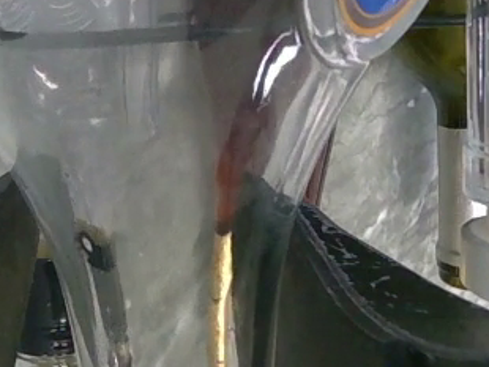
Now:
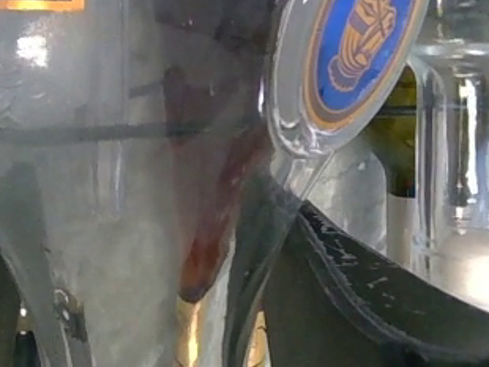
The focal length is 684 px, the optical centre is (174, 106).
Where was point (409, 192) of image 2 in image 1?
[461, 121]
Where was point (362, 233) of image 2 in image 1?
[412, 174]
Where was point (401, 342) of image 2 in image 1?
on the gripper
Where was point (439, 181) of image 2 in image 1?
out of view
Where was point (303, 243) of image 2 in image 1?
on the gripper
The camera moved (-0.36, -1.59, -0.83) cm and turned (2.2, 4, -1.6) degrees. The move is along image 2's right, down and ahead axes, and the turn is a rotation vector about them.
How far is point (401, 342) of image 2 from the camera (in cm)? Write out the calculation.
Match in image 1: it moves with the camera, so can't triangulate
Depth by eye: about 6.0 cm
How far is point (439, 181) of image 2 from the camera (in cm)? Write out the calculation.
Match in image 1: out of view, so can't triangulate
Depth by eye: about 15.7 cm
